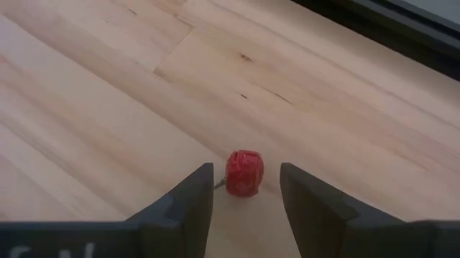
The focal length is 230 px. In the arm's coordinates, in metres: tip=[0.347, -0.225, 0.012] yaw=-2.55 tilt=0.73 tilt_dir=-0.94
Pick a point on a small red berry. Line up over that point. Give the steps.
Small red berry: pixel (244, 173)
Going straight down, the gripper lands at: (249, 172)
Offset right in the image ~ -0.002 m
Offset up in the image ~ 0.000 m
Image right, in the arm's axes = (cos(yaw), sin(yaw)) = (cos(-2.55), sin(-2.55)) = (-0.830, -0.558)
Image up, in the arm's axes = (-sin(yaw), cos(yaw)) = (0.558, -0.830)
Move = offset right * image right + offset up * image up = -0.002 * (-0.830, -0.558) + 0.000 * (0.558, -0.830) = (0.002, 0.001) m
New position = tip + move = (0.347, -0.225) + (0.002, 0.001) = (0.349, -0.224) m
Length of the move = sqrt(0.002**2 + 0.001**2) = 0.002 m
Lined up to begin with (within 0.02 m)? 0.002 < 0.02, so yes
